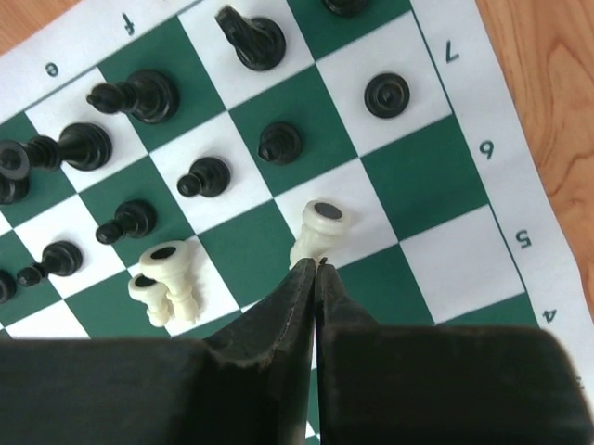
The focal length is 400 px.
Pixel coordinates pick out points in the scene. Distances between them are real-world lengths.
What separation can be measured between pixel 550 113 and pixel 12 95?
203mm

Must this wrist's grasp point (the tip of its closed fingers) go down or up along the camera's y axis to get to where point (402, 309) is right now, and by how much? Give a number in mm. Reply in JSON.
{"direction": "down", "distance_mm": 19}

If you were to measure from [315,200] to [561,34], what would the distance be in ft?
0.335

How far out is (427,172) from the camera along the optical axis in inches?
5.69

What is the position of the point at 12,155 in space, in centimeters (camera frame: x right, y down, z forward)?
(-8.8, -2.1, 13.1)

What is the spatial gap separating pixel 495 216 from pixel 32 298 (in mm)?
204

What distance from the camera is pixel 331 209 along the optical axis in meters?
0.152

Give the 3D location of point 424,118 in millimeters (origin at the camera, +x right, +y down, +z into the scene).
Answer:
(46, -38, 139)

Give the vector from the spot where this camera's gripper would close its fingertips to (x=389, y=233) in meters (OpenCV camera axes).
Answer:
(0.029, -0.013, 0.004)

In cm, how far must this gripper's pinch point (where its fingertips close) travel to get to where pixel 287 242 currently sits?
1.9

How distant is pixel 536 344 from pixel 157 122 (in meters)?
0.149

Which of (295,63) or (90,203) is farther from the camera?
(90,203)

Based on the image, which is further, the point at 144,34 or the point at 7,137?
the point at 7,137

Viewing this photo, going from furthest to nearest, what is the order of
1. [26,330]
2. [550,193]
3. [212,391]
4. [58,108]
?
[26,330]
[58,108]
[550,193]
[212,391]

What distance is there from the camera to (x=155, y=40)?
148 millimetres

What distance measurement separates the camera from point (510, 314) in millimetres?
155

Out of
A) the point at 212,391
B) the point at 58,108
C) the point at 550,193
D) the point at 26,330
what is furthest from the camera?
the point at 26,330

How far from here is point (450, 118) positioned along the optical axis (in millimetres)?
138

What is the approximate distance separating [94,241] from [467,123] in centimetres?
15.8

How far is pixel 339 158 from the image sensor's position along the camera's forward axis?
0.149 m

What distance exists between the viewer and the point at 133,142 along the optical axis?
0.161 meters

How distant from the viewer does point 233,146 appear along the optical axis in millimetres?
155

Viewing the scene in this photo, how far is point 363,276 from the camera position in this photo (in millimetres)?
161

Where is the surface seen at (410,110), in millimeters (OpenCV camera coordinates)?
(41, -40, 139)

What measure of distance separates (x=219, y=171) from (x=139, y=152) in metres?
0.034

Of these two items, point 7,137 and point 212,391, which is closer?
point 212,391

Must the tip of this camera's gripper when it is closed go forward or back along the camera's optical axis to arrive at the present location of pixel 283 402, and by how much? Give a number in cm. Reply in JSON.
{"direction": "back", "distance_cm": 8.4}
